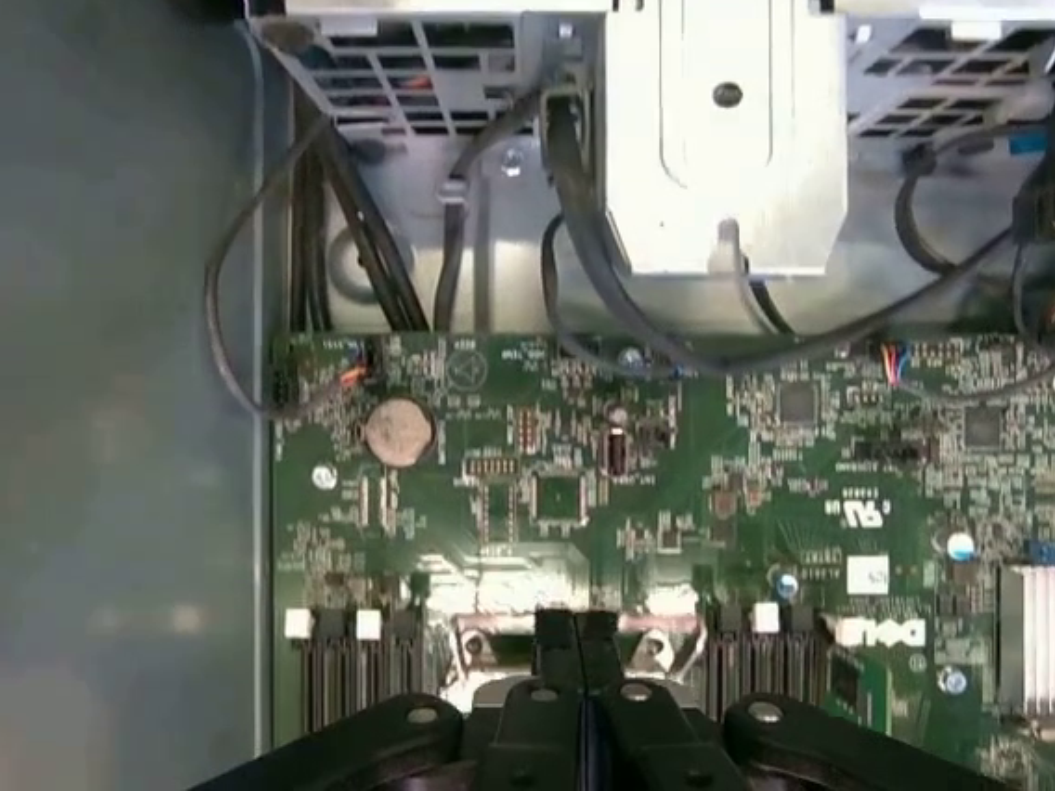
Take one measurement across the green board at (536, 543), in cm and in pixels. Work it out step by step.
Physical size ≈ 22.6 cm
Endpoints: (274, 527), (999, 572)
Size in pixels = √((999 - 274)² + (572 - 527)²) = 726 px
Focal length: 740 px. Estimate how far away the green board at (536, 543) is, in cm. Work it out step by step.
Distance from the camera = focal length × physical size / size in pixels = 740 × 22.6 / 726 = 23.0 cm
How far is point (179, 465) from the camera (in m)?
0.172
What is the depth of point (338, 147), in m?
0.230
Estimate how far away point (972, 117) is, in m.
0.212
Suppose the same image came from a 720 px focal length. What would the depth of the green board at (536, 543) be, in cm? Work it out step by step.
Distance from the camera = focal length × physical size / size in pixels = 720 × 22.6 / 726 = 22.4 cm
